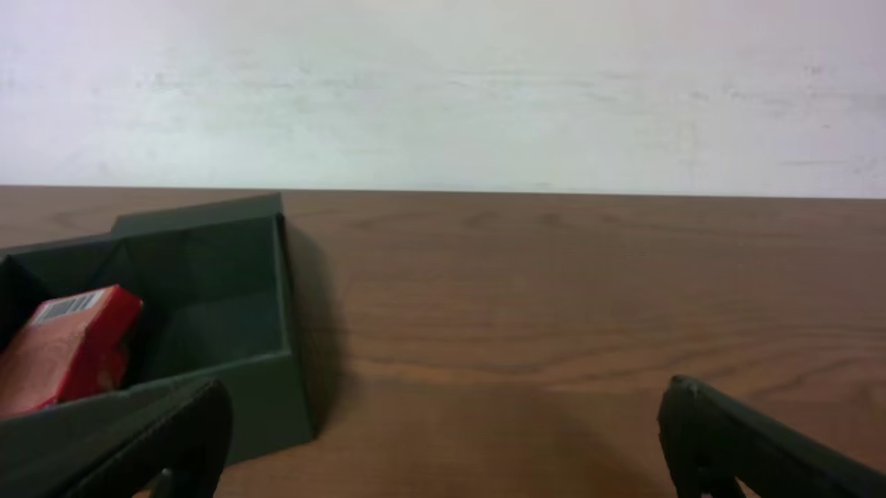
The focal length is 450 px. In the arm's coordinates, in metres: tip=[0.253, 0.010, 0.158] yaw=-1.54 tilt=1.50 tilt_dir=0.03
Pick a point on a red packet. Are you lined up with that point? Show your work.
Red packet: pixel (62, 360)
Going straight down, the gripper lands: below the picture
Gap right in the picture ≈ -0.235 m
Gap up in the picture ≈ 0.137 m
Picture right, in the arm's axes = (cos(yaw), sin(yaw)) = (cos(-1.54), sin(-1.54)) = (0.031, -1.000)
Picture up, in the arm's axes = (-sin(yaw), cos(yaw)) = (1.000, 0.031)
Move = gap right × picture right + gap up × picture up = -0.235 × (0.031, -1.000) + 0.137 × (1.000, 0.031) = (0.130, 0.239) m
Target = tip + move = (0.253, 0.010) + (0.130, 0.239) = (0.383, 0.249) m
Length of the move = √(0.130² + 0.239²) = 0.272 m
Lined up (within 0.02 m)? 0.272 ≥ 0.02, so no
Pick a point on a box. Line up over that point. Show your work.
Box: pixel (195, 257)
Going straight down, the gripper lands: below the picture
Gap right in the picture ≈ -0.201 m
Gap up in the picture ≈ 0.243 m
Picture right, in the arm's axes = (cos(yaw), sin(yaw)) = (cos(-1.54), sin(-1.54)) = (0.031, -1.000)
Picture up, in the arm's axes = (-sin(yaw), cos(yaw)) = (1.000, 0.031)
Move = gap right × picture right + gap up × picture up = -0.201 × (0.031, -1.000) + 0.243 × (1.000, 0.031) = (0.237, 0.209) m
Target = tip + move = (0.253, 0.010) + (0.237, 0.209) = (0.490, 0.219) m
Length of the move = √(0.237² + 0.209²) = 0.316 m
Lined up already (within 0.02 m)? 0.316 ≥ 0.02, so no
